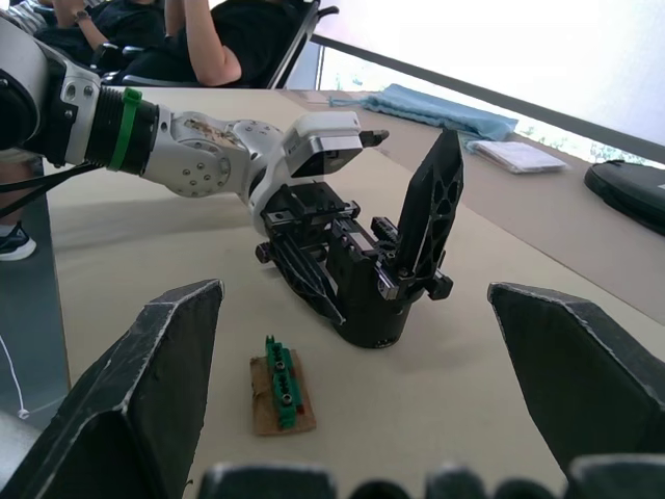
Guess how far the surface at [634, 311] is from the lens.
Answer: 32.3 cm
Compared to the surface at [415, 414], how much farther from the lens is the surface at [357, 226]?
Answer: 3.3 cm
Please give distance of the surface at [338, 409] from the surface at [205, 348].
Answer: 13.8 cm
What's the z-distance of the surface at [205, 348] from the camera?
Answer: 9.0 cm
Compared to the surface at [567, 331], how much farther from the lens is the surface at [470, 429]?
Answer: 13.5 cm
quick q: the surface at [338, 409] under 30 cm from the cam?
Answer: yep
